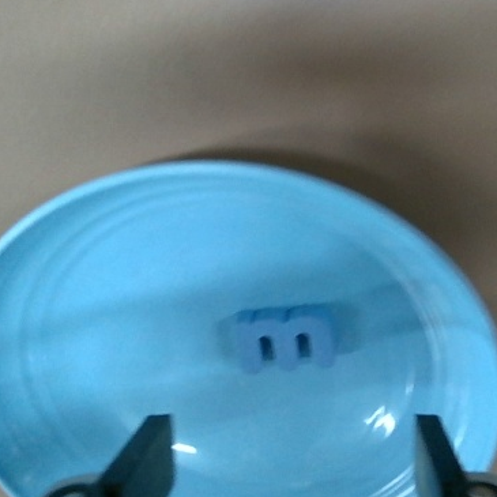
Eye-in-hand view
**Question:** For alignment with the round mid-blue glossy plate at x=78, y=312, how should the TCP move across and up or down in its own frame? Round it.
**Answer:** 8 cm to the left; 3 cm up

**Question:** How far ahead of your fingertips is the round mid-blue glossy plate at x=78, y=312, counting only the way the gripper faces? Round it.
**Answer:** 3 cm

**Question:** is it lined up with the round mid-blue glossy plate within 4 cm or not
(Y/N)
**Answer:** N

